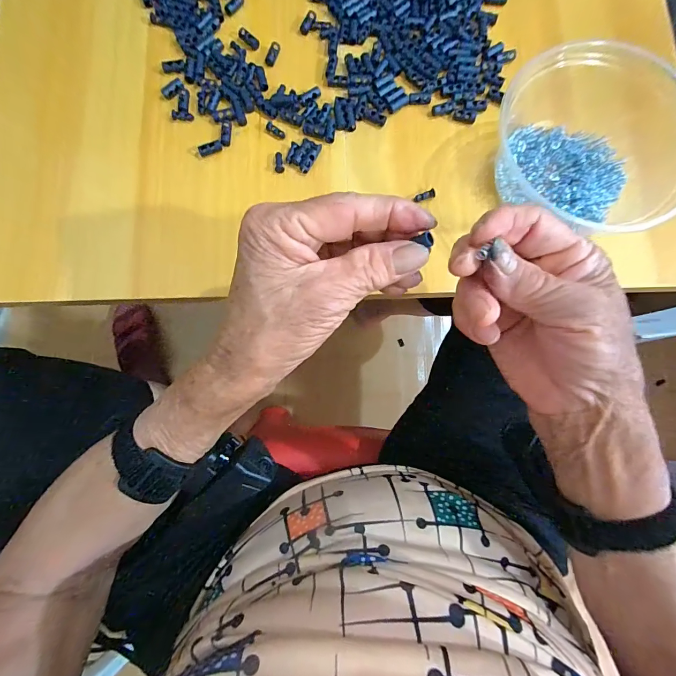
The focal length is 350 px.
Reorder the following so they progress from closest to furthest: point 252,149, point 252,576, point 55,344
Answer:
point 252,576
point 252,149
point 55,344

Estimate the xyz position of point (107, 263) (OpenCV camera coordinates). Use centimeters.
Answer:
(-17.6, -5.7, 26.5)

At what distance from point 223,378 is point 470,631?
18.4 cm

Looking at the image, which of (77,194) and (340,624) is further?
(77,194)

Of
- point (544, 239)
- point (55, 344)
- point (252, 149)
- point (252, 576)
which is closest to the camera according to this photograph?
point (544, 239)

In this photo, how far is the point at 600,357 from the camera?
16.3cm

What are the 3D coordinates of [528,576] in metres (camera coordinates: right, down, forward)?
(0.144, 0.180, 0.262)

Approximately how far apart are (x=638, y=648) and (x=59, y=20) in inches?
24.38

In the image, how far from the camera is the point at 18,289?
0.868ft

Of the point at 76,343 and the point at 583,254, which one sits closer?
the point at 583,254

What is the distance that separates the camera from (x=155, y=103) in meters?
0.286

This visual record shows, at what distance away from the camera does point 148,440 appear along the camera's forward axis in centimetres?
19.7

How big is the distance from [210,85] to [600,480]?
0.394 m

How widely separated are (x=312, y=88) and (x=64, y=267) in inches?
9.54

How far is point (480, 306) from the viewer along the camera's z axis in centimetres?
17.1

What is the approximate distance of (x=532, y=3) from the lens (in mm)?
311

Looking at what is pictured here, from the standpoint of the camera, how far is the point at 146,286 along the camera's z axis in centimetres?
27.0

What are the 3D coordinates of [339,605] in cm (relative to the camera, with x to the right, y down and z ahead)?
(0.1, 15.0, 19.4)

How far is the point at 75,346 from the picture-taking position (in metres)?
0.752

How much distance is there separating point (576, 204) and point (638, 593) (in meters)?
0.259

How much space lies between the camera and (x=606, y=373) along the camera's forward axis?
0.166 meters

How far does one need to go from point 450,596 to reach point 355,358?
0.578 meters

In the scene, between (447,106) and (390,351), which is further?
(390,351)
